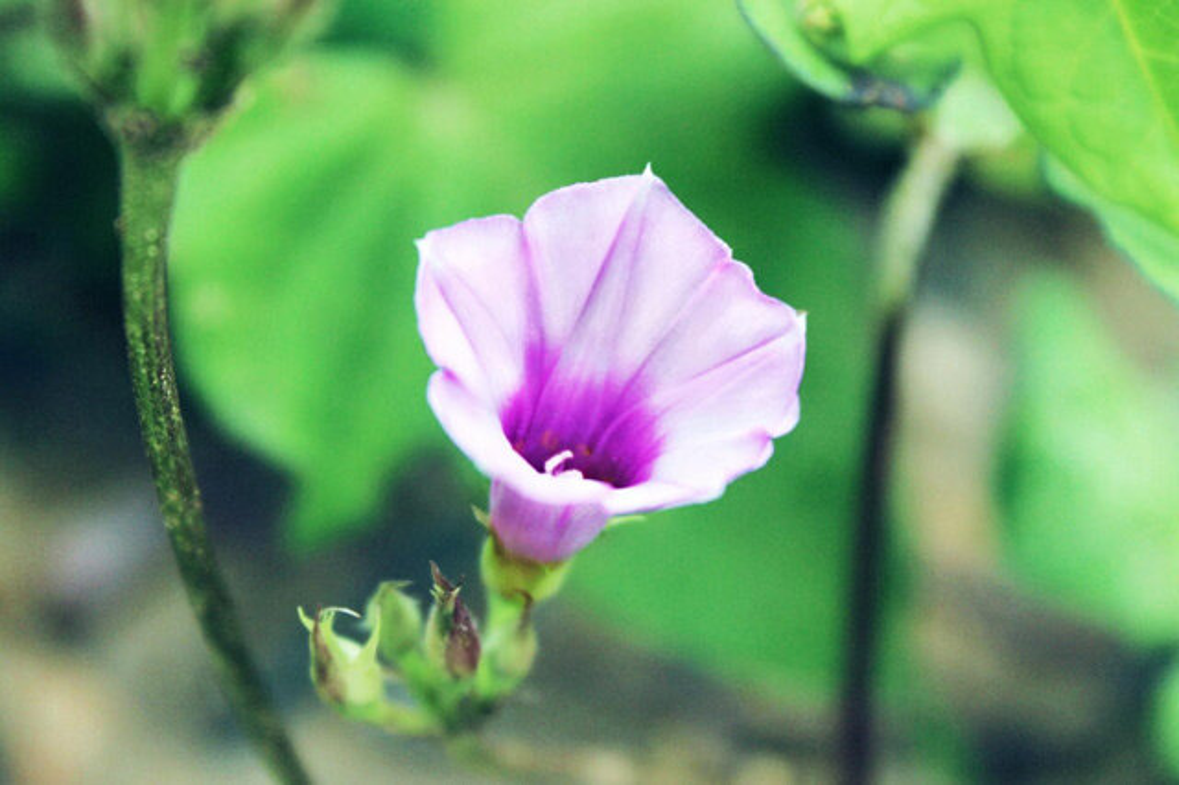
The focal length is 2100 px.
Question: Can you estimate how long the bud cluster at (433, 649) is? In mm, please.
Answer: 13 mm

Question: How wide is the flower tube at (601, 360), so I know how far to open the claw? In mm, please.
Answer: 18 mm

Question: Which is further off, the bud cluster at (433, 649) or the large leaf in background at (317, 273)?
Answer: the large leaf in background

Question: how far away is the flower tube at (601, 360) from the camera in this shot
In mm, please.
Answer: 95 mm

